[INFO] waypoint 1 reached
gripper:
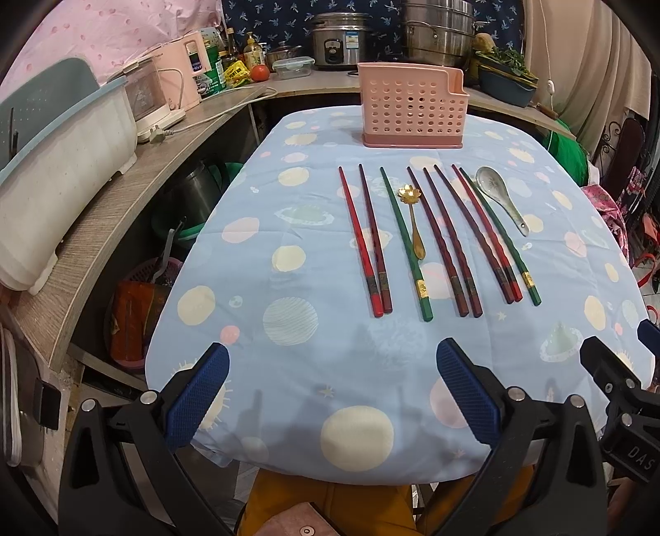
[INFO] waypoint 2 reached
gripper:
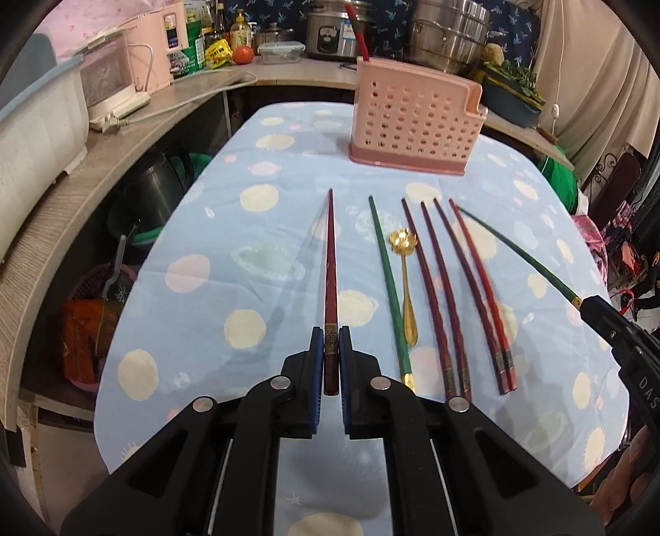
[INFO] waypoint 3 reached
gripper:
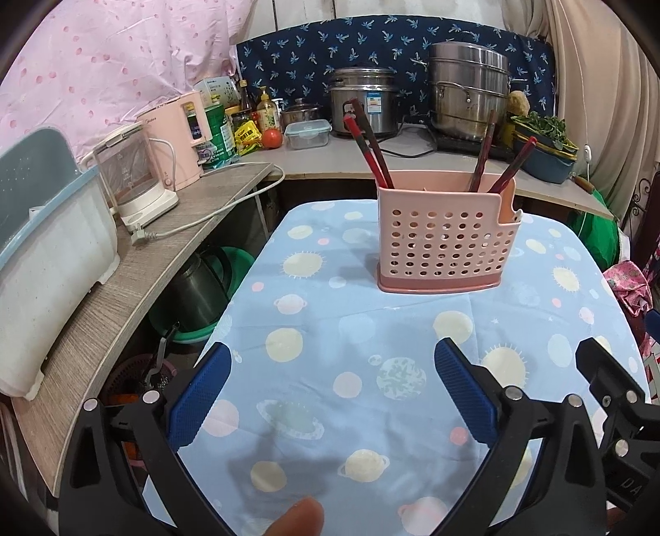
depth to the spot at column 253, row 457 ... 7.3 inches
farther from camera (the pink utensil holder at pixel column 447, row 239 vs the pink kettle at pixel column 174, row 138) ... The pink kettle
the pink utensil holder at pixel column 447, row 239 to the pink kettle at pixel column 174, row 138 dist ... 25.3 inches
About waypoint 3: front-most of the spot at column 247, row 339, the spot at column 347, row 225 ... The spot at column 247, row 339
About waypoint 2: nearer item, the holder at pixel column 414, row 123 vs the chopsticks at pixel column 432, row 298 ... The chopsticks
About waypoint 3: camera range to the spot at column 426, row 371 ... 9.5 inches
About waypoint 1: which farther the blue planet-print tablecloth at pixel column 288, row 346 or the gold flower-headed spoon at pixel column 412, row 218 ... The gold flower-headed spoon
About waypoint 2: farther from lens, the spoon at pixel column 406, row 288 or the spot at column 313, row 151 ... The spot at column 313, row 151
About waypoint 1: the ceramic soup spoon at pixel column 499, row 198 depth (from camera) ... 11.5 inches
